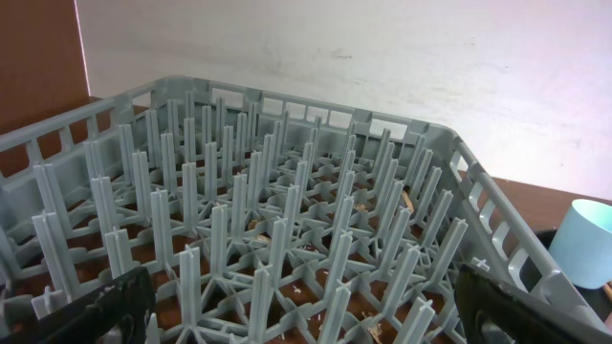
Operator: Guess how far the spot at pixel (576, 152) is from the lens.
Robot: 563 mm
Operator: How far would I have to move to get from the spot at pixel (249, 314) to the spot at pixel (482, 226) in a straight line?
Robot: 261 mm
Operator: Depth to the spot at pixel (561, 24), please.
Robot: 478 mm
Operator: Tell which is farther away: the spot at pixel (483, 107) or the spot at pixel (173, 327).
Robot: the spot at pixel (483, 107)
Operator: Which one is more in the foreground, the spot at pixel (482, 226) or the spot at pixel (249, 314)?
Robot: the spot at pixel (249, 314)
